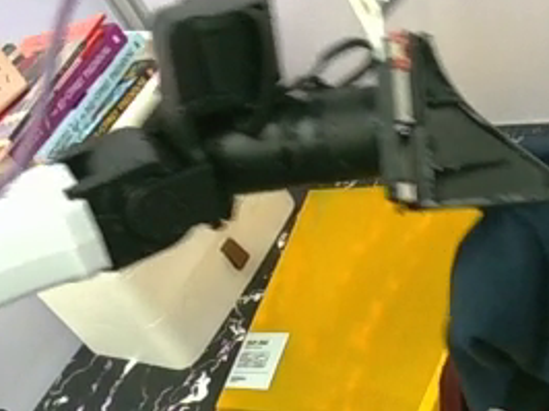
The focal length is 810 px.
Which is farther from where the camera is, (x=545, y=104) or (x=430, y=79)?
(x=545, y=104)

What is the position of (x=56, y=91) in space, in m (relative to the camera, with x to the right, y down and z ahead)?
(-0.212, -0.109, 0.802)

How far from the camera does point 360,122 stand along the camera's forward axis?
0.473 meters

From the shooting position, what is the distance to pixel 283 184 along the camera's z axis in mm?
492

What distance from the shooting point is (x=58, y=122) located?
0.799m

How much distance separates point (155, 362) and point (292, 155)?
0.502 m

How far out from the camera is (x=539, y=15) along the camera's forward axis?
0.822 m

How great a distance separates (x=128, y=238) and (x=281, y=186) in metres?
0.097

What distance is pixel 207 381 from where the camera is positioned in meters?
0.851

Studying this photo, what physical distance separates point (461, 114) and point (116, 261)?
0.215 metres

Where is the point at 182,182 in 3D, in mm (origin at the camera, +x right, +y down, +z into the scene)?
(-52, -12, 458)

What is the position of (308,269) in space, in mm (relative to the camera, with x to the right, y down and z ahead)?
(37, 72, 894)

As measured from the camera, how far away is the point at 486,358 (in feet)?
1.617

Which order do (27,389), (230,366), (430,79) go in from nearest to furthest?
1. (430,79)
2. (230,366)
3. (27,389)

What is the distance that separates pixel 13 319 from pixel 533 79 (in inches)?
25.49

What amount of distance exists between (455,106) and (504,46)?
0.425 meters

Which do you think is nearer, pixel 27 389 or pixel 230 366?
pixel 230 366

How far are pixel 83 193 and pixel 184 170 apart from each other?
58 mm

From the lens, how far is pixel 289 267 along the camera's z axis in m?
0.906

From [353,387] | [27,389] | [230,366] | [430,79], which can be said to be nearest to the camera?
[430,79]

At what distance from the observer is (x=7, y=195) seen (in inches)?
17.91

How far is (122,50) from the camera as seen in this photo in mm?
870

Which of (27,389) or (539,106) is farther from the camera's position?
(27,389)
